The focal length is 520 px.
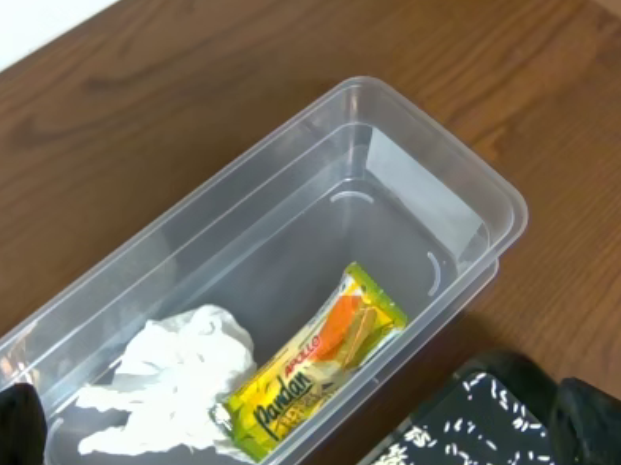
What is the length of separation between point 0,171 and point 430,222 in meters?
0.345

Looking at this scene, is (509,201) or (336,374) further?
(336,374)

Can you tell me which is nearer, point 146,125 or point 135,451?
point 135,451

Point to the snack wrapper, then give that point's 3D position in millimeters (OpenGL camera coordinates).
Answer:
[308, 367], at (-2, -85, -320)

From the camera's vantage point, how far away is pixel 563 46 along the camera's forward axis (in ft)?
1.462

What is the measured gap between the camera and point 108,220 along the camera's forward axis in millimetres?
392

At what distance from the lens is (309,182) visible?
356mm

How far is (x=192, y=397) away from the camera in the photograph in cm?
30.5

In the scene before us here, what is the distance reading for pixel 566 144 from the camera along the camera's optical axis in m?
0.407

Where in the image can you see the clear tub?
(419,165)

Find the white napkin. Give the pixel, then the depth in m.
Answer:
(173, 375), 0.312 m

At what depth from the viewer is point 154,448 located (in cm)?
30.8

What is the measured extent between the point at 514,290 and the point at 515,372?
5.9 centimetres

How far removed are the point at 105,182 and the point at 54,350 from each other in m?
0.166

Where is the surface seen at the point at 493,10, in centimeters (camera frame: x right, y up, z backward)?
(16.2, 19.8, -46.5)

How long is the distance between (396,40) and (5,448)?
443mm

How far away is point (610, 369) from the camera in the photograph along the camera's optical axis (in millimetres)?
338

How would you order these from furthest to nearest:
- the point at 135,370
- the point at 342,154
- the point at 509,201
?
1. the point at 342,154
2. the point at 135,370
3. the point at 509,201

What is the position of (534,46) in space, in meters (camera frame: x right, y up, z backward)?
(0.190, 0.159, -0.447)

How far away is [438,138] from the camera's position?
294mm
